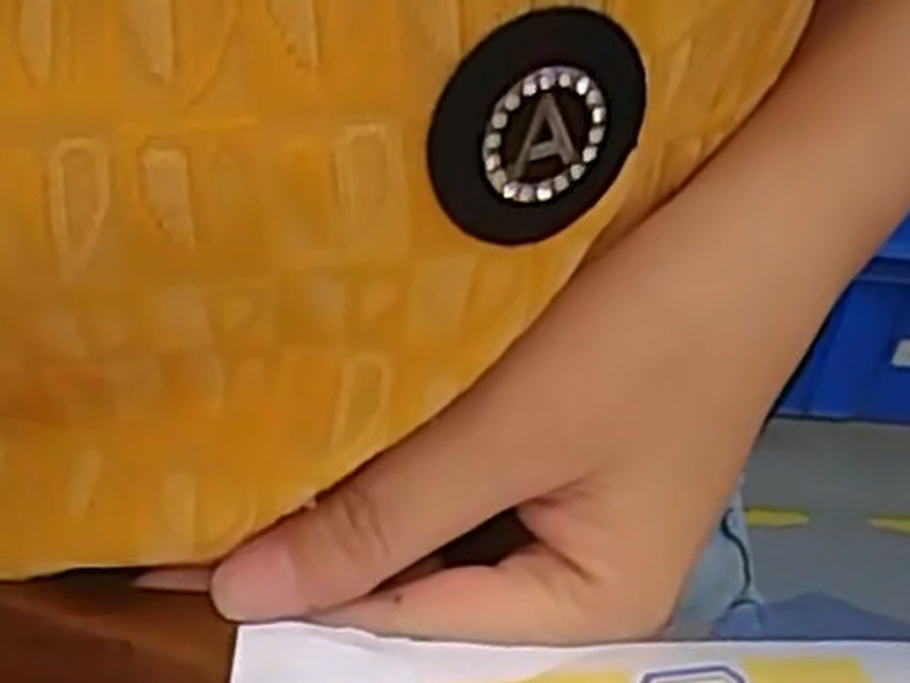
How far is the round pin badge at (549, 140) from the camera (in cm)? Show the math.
Opposite edges: (536, 8), (535, 245)
Actual span: about 3.3 cm
Span in pixels = sqrt((536 - 535)^2 + (245 - 8)^2) = 237 px
Focal length: about 1320 px
Depth = focal length * actual span / span in pixels = 1320 * 3.3 / 237 = 18.4 cm
